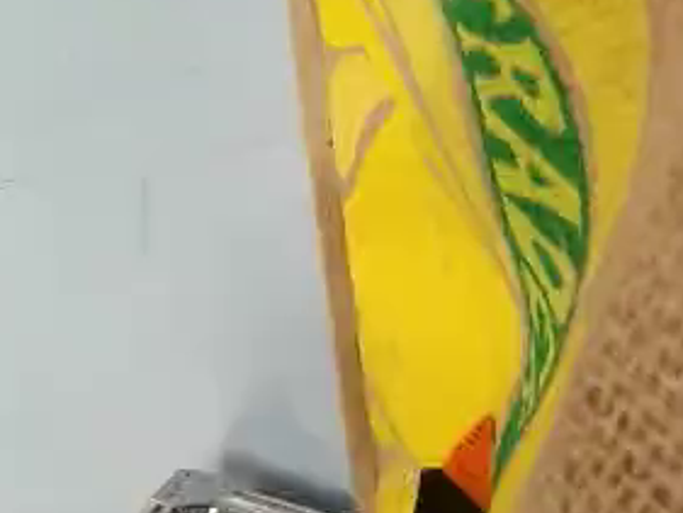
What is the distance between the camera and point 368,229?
0.244 metres

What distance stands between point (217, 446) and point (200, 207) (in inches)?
10.11

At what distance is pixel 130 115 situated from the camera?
2.097 feet

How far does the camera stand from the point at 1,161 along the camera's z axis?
67.8 centimetres

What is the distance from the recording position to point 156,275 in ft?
2.165

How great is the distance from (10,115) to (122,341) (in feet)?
0.754

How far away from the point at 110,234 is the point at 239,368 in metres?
0.177

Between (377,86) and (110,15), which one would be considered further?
(110,15)

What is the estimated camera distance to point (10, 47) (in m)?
0.656

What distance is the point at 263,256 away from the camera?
0.630m

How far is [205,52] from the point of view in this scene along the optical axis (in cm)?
61.2

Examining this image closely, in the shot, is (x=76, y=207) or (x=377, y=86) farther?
(x=76, y=207)

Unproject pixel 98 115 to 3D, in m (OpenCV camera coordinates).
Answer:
(-0.215, -0.124, 0.647)

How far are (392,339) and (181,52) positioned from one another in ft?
1.507

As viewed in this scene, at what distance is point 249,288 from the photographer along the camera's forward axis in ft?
2.096

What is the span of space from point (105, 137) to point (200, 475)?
337mm

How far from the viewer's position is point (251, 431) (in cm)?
66.5

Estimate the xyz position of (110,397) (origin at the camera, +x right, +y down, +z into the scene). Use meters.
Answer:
(-0.242, 0.156, 0.696)

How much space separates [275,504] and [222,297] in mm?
219

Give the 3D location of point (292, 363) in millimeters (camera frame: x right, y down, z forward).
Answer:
(-50, 114, 641)
